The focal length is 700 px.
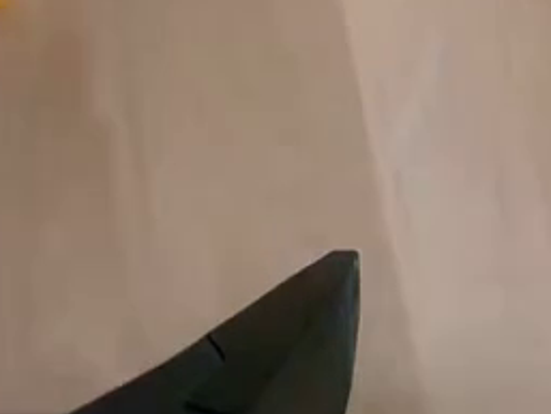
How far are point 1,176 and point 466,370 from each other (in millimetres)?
136

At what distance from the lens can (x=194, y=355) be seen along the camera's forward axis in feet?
0.251

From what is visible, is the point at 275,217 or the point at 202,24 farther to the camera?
the point at 202,24

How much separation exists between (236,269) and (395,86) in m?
0.071

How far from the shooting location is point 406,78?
208mm

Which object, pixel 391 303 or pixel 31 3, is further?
pixel 31 3

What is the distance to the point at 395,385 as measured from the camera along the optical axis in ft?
0.597

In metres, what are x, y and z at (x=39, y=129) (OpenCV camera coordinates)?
(-0.064, -0.022, 0.213)

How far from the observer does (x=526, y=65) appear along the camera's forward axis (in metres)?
0.206

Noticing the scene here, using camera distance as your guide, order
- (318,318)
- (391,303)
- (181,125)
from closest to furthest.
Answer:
(318,318)
(391,303)
(181,125)

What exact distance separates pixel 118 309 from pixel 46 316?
0.018 meters

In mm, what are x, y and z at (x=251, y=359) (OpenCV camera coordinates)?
(-2, 15, 74)

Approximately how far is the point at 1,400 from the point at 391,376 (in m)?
0.095

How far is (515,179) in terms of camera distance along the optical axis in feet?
0.640

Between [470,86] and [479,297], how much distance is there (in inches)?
2.54

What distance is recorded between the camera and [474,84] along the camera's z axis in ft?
0.673

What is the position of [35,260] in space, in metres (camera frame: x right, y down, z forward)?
(-0.061, 0.013, 0.202)

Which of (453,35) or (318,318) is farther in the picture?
(453,35)

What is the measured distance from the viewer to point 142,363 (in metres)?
0.191

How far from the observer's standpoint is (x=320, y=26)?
0.707ft

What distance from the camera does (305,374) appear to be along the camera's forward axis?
0.263 ft

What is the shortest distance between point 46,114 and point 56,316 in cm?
5.8

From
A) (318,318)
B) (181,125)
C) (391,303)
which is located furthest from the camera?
(181,125)
